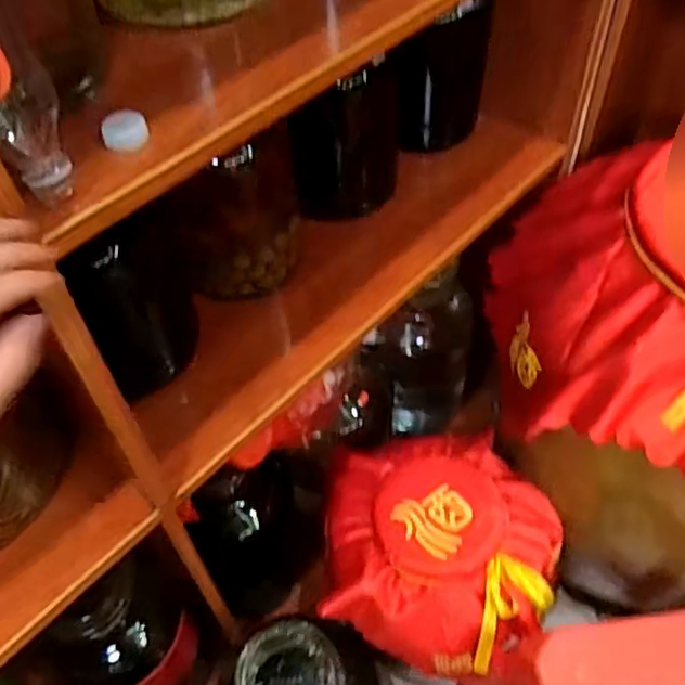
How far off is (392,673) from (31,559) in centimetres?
72.6

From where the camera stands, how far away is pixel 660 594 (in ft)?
3.834

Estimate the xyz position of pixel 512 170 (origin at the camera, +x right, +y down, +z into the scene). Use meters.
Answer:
(0.240, -0.243, 0.973)

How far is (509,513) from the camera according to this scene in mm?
1012

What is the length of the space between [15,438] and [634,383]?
2.196 ft

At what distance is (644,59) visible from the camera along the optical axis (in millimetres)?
1122

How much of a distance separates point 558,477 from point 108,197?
0.805 m

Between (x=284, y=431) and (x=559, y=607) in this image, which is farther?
(x=559, y=607)

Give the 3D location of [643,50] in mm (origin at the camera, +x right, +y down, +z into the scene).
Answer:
(485, -471, 1111)

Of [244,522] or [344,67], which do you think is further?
[244,522]

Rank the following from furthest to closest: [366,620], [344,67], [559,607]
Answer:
[559,607]
[366,620]
[344,67]

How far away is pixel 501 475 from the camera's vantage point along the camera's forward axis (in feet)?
3.449

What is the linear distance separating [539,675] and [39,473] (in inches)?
25.37

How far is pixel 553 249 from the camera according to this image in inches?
36.35

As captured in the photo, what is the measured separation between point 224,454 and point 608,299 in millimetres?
492

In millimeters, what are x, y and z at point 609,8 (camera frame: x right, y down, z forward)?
(336, -421, 867)

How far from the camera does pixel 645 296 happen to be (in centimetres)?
80.2

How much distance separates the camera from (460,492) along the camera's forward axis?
99.2 cm

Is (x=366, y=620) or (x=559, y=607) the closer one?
(x=366, y=620)

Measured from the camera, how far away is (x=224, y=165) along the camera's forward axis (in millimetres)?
751

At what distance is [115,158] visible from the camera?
0.489 metres

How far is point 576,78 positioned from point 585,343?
35.7 cm

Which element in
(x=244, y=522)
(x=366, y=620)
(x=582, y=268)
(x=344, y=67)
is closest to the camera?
(x=344, y=67)
